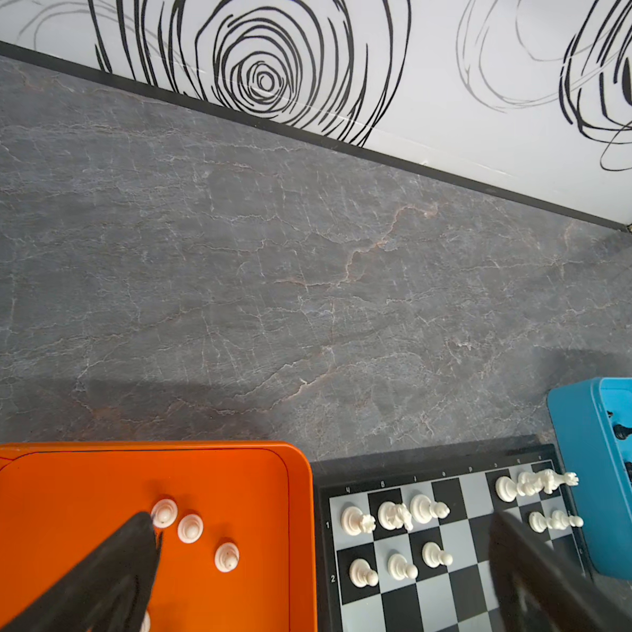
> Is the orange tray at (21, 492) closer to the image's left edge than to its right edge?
Yes.
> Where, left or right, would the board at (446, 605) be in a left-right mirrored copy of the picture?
Left.
